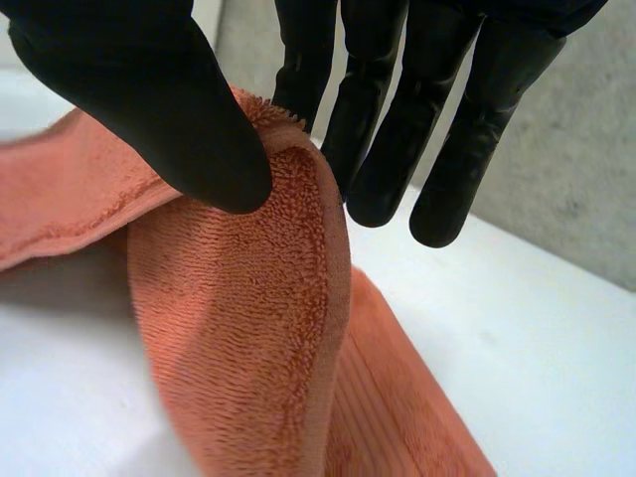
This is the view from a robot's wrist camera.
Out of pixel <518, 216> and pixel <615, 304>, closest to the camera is pixel <615, 304>.
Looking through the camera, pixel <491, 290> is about 0.431 meters away.
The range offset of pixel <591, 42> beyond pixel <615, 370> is 0.131 meters.
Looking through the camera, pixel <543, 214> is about 0.579 meters away.
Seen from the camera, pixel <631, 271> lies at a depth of 0.532 meters.
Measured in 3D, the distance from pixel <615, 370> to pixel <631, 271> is 0.227 meters.
